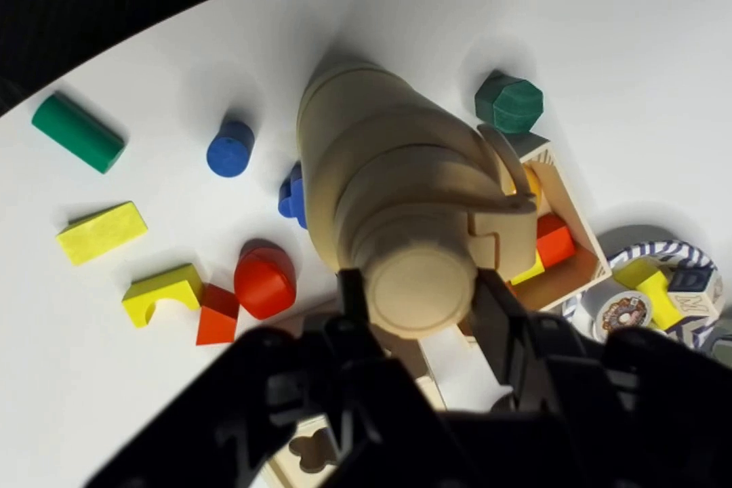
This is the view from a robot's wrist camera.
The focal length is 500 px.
In the photo, does the dark green block at (63, 120) lie right or left of the beige bottle? Format: JSON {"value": "left"}
Benchmarked against the yellow block at (95, 234), is the beige bottle farther or closer from the viewer's standpoint? Format: JSON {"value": "closer"}
The dark green block at (63, 120) is the goal: which vertical direction on screen gets the yellow block at (95, 234) there? Format: JSON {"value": "up"}
Would the dark green block at (63, 120) be too wide for fingers opened to 20mm? Format: JSON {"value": true}
To get to the yellow block at (95, 234) in this view, which way must the beige bottle slide, left or right? Format: JSON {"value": "left"}
Would a finger opening of 50mm be wide enough for the yellow block at (95, 234)? Format: JSON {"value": true}
